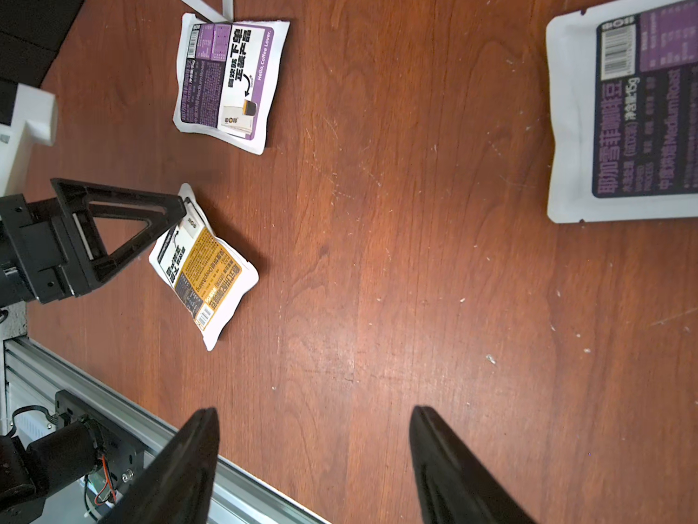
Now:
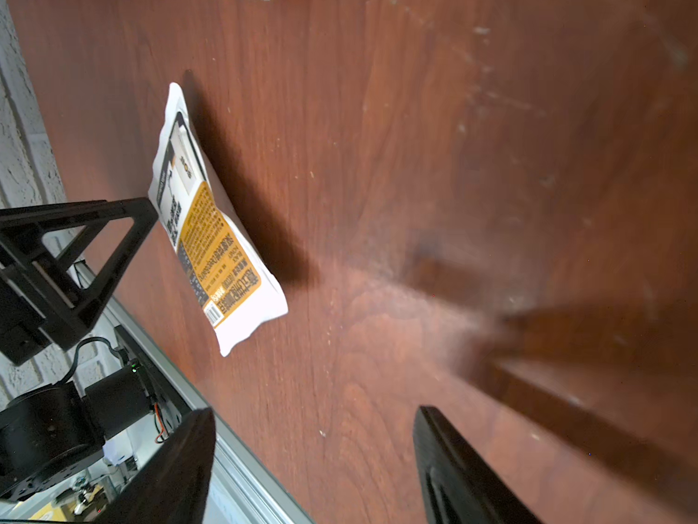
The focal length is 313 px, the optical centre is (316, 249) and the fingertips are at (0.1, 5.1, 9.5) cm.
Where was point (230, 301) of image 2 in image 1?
[220, 295]
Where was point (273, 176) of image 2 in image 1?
[251, 228]
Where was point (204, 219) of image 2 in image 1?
[205, 247]
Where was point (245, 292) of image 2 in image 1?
[231, 282]
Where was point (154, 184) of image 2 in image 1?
[160, 243]
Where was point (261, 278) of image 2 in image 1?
[242, 268]
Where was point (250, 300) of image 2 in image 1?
[233, 287]
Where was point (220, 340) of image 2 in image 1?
[206, 339]
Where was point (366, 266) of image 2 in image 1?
[299, 266]
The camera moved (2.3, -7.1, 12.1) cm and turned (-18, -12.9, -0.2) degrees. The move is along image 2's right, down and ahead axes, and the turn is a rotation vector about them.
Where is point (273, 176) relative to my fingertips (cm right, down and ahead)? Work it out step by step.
Same point in image 1: (251, 228)
Lens distortion: small
With the camera's turn undone = (251, 228) rotated by (18, 12.9, 0.2) degrees = (321, 125)
Parallax in y = 125 - 176 = -51 px
Pixels from centre = 125 - 249 = -124 px
Depth = (focal length * move down - pixels from centre * move ahead) / parallax = (313 * (-7.1) - (-124) * 12.1) / (-51) = (-2222.3 - (-1500.4)) / (-51) = -721.9 / (-51) = 14.2 cm
Right of the camera ≈ -1.9 cm
Down from the camera ≈ -3.1 cm
From the fingertips = (right, down, depth) - fingertips = (-1.9, -3.1, 14.2) - (0.1, 5.1, 9.5) = (-2.0, -8.2, 4.7) cm
Would the fingertips close on that exact spot? no
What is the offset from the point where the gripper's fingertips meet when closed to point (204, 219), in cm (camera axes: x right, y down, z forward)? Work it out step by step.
Same point in image 1: (205, 247)
Lens distortion: small
With the camera's turn undone = (205, 247) rotated by (18, 12.9, 0.2) degrees = (277, 147)
Parallax in x = 277 - 204 = 73 px
Pixels from centre = 277 - 316 = -39 px
Depth = (focal length * move right - pixels from centre * move ahead) / parallax = (313 * 2.3 - (-39) * 12.1) / 73 = (719.9 - (-471.9)) / 73 = 1191.8 / 73 = 16.3 cm
Right of the camera ≈ -5.8 cm
Down from the camera ≈ -1.4 cm
From the fingertips = (right, down, depth) - fingertips = (-5.8, -1.4, 16.3) - (0.1, 5.1, 9.5) = (-5.9, -6.5, 6.8) cm
Would the fingertips close on that exact spot? no
